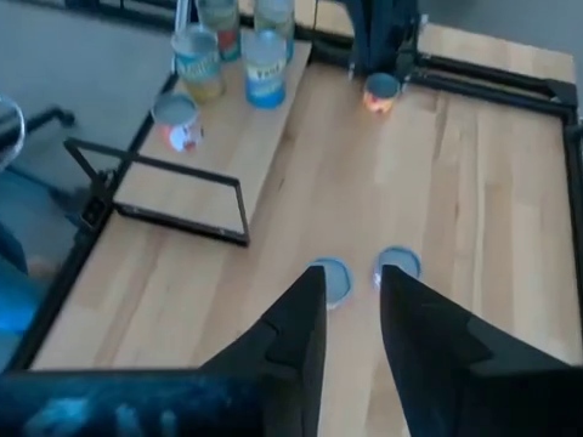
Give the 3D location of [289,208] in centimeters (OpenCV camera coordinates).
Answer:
(-0.2, -1.6, 62.6)

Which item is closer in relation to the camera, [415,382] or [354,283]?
[415,382]

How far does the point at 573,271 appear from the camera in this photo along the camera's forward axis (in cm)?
58.5

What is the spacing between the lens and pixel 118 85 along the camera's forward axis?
1822 millimetres

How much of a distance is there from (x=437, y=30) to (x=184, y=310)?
758mm

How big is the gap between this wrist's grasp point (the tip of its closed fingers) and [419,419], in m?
0.039

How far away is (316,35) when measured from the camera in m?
0.785

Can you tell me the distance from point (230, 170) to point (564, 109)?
25.12 inches

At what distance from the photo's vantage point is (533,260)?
592 mm

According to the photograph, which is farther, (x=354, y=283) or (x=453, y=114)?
(x=453, y=114)

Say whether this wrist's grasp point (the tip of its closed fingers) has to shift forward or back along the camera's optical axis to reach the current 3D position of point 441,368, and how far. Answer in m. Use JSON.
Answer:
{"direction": "back", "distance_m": 0.043}

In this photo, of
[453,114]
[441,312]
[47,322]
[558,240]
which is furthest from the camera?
[453,114]

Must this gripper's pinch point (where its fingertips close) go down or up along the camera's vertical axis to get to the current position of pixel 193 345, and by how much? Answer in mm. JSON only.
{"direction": "down", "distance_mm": 150}

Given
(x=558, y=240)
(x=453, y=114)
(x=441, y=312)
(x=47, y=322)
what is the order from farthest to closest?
(x=453, y=114) → (x=558, y=240) → (x=47, y=322) → (x=441, y=312)

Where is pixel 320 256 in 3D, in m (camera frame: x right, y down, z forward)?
(0.043, 0.057, 0.590)

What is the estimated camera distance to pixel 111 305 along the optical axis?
55.2 cm

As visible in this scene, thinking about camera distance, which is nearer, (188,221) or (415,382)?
(415,382)

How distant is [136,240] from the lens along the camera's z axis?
59.5cm

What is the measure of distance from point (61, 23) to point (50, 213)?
1.103 metres

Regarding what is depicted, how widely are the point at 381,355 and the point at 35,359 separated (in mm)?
448

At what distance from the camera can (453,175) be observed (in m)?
0.662

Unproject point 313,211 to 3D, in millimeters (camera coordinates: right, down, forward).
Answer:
(36, -11, 624)

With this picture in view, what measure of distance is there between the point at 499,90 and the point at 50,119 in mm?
1642

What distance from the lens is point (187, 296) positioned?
559 mm

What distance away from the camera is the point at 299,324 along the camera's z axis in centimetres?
7.0

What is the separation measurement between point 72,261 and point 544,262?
0.707 metres

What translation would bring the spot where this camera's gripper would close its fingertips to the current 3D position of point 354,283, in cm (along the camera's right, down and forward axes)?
(7.5, 7.7, 46.3)
